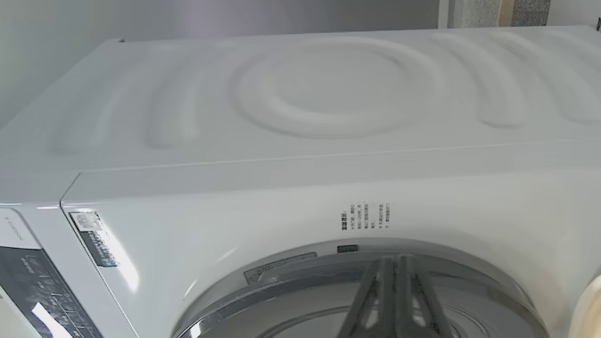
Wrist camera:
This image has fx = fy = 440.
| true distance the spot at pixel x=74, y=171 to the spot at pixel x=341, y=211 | 25.7 cm |
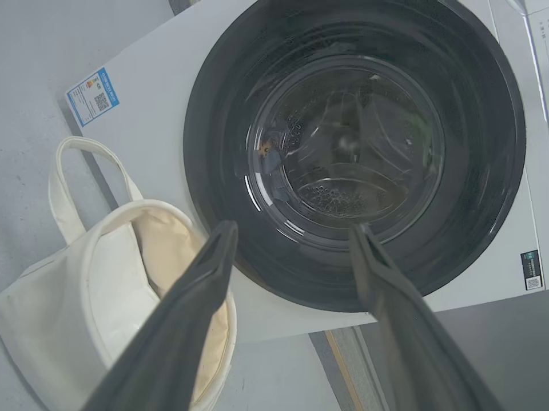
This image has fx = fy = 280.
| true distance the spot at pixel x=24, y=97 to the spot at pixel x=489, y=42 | 74.7 cm |
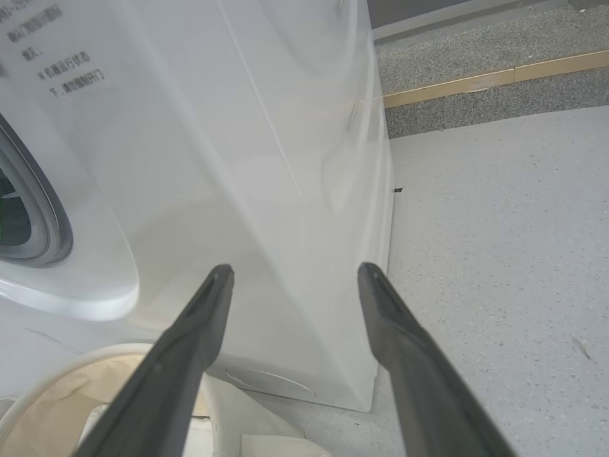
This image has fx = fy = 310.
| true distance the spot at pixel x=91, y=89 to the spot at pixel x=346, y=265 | 22.8 cm |
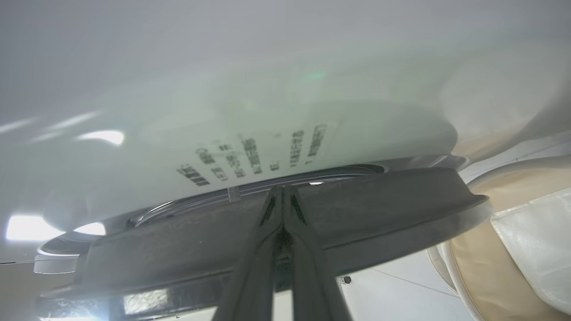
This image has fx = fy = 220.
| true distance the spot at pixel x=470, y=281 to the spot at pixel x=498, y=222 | 10.7 cm |
